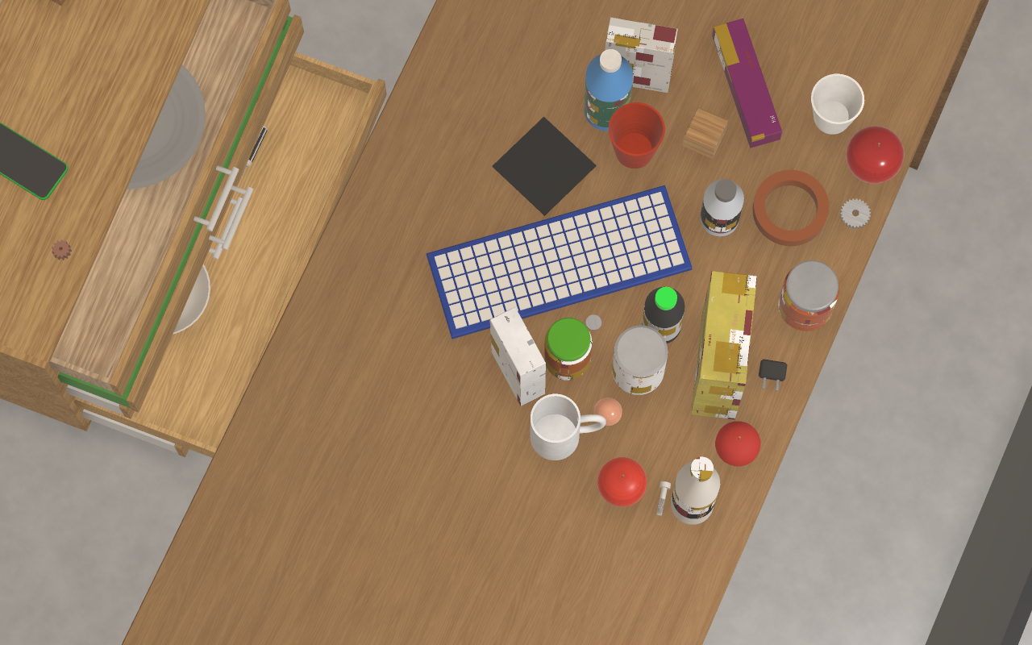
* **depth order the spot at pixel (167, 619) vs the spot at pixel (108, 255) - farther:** The spot at pixel (108, 255).
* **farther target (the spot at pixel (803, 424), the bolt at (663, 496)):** The spot at pixel (803, 424).
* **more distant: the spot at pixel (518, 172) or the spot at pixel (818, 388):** The spot at pixel (818, 388).
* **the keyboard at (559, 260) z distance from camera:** 3.97 m.
